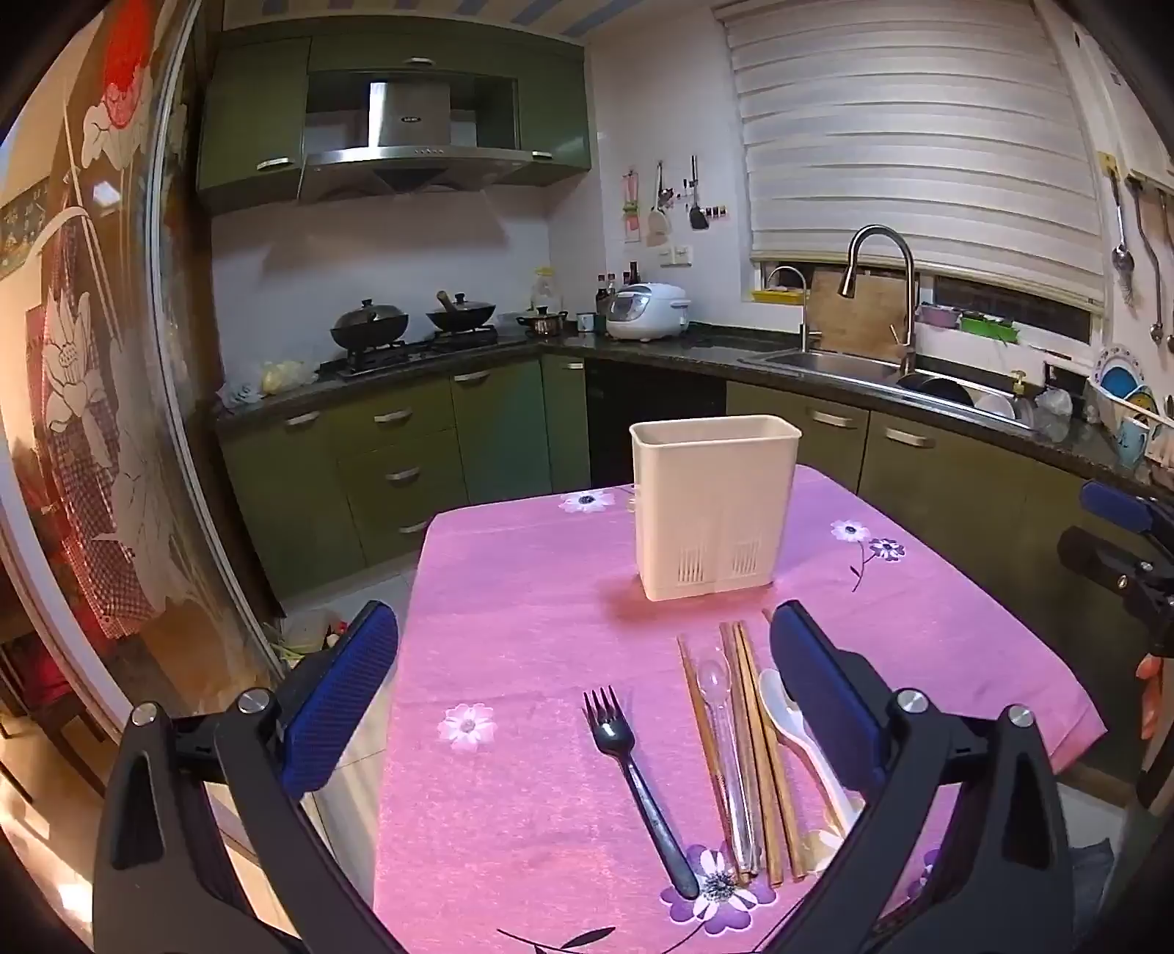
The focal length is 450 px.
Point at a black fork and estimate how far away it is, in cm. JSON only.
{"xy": [613, 737], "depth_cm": 27.1}
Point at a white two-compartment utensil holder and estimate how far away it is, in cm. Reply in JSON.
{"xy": [711, 478], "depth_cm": 35.7}
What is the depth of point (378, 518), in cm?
155.1
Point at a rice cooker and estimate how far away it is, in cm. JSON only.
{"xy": [642, 312], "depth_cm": 148.9}
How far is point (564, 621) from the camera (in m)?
0.395
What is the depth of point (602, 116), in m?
1.650
